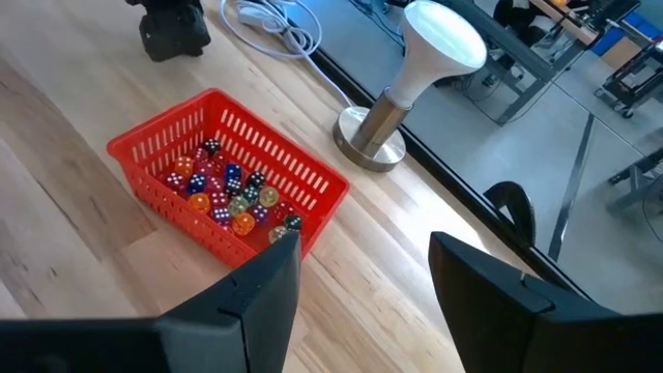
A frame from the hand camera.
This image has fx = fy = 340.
Question: When adding a border on one side to centre the red basket at (210, 117), which side is left without a border, right or left?
[A] right [B] left
Answer: A

Question: If the dice at (197, 182) were moved farther out on its current side of the gripper, which way would it go in the image, left or right?
[A] right [B] left
Answer: B

Question: If the arm on the image's left takes whichever of the two is further left, which does it take, the orange die at (242, 222) or the lamp at (445, 47)?
[A] the orange die [B] the lamp
Answer: A

Question: For a loop over y counting up from 0 in top-left-origin pixel coordinates, which is reached first, the dice at (197, 182) or the lamp at (445, 47)?
[A] the dice [B] the lamp
Answer: B

Question: Would shifting the lamp at (445, 47) to the left, in the camera's view, reduce its clearance from the orange die at (242, 222)?
[A] yes [B] no
Answer: A

